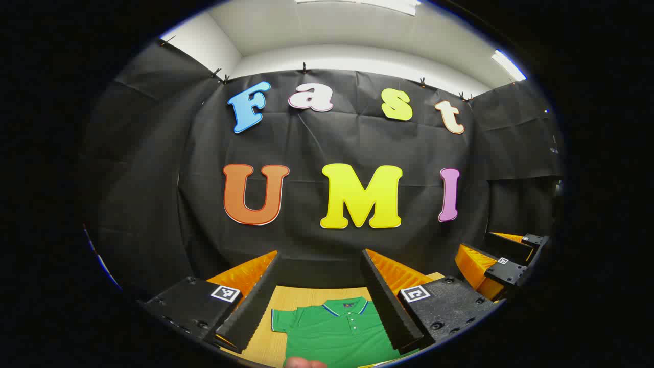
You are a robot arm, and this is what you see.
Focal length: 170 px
Prompt: How distant is the black cloth wall at <327, 148> from the wooden table at <286, 297>? Round it. Don't use digits.
Response: Twenty-eight inches

Prompt: Which has the larger distance to the camera, the spot at <206, 127> or the wooden table at <286, 297>?
Response: The spot at <206, 127>

Prompt: At what distance from the camera does the spot at <426, 253> appear? Round it. Don't use digits.
Response: Twenty-four inches

Prompt: Depth estimate for the spot at <292, 289>, please. Round it. Don't use digits.
Response: Twenty-two inches

